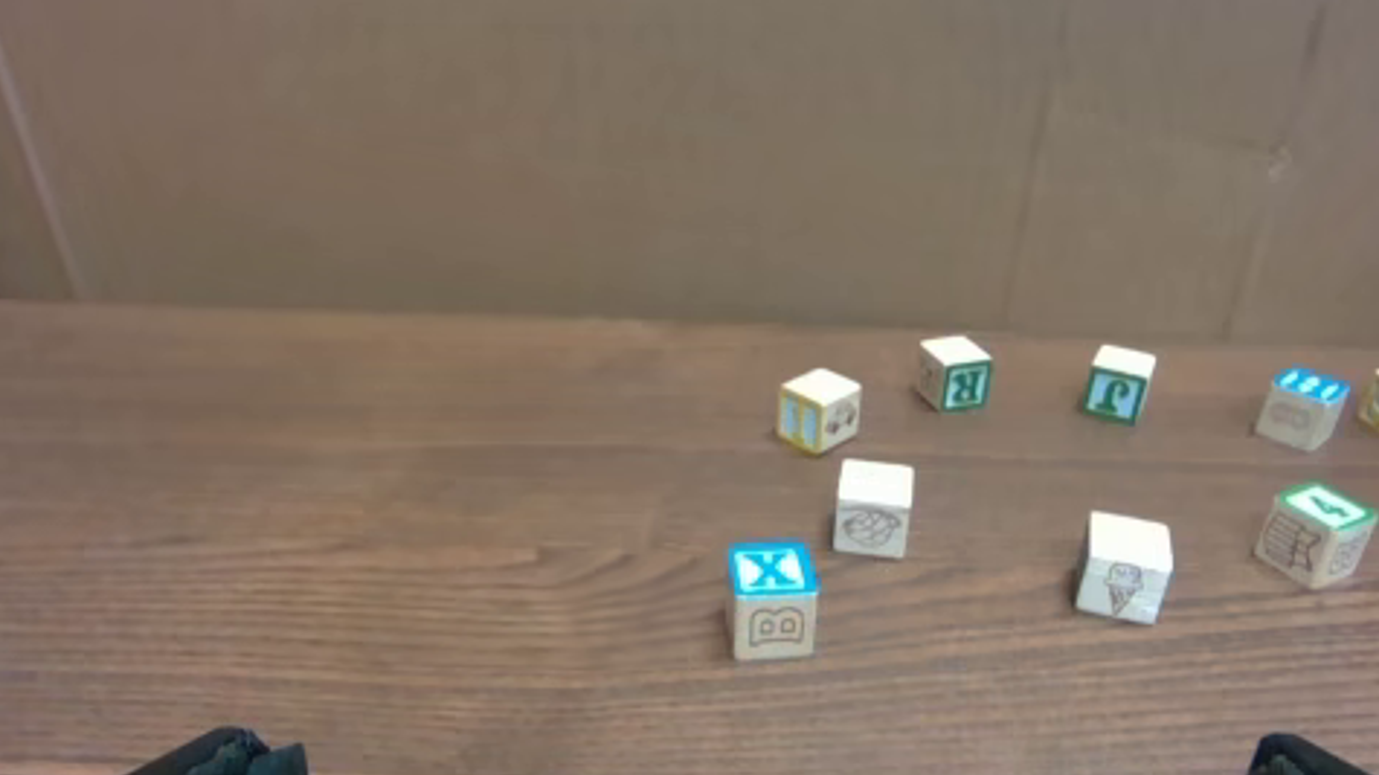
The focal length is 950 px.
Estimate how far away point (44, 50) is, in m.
0.575
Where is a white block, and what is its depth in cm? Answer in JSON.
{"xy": [872, 483], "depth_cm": 39.8}
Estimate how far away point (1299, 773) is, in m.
0.081
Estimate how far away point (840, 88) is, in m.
0.553
